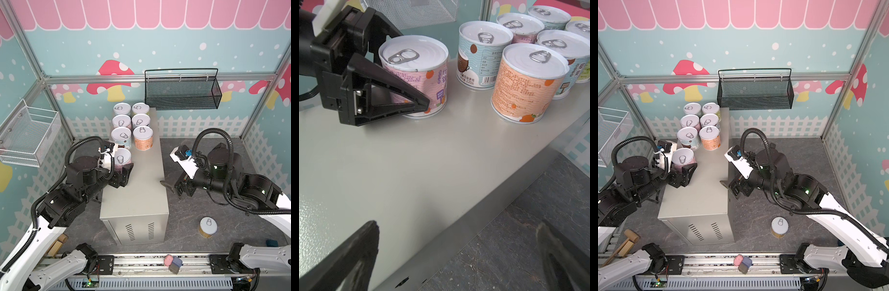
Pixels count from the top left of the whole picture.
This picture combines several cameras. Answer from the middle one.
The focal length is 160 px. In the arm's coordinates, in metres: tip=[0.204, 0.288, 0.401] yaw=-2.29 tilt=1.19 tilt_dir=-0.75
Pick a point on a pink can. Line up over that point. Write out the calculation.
Pink can: at (415, 72)
Where the gripper would land: (444, 276)
Gap right in the picture ≈ -0.040 m
Gap up in the picture ≈ 0.130 m
Picture right, in the arm's axes = (cos(yaw), sin(yaw)) = (cos(-2.29), sin(-2.29)) = (-0.659, -0.752)
Picture up, in the arm's axes = (-sin(yaw), cos(yaw)) = (0.752, -0.659)
Move = gap right × picture right + gap up × picture up = -0.040 × (-0.659, -0.752) + 0.130 × (0.752, -0.659) = (0.124, -0.056) m
Target = tip + move = (0.204, 0.288) + (0.124, -0.056) = (0.328, 0.232) m
Length of the move = √(0.124² + (-0.056)²) = 0.136 m
Lined up to begin with (within 0.02 m)? 0.136 ≥ 0.02, so no
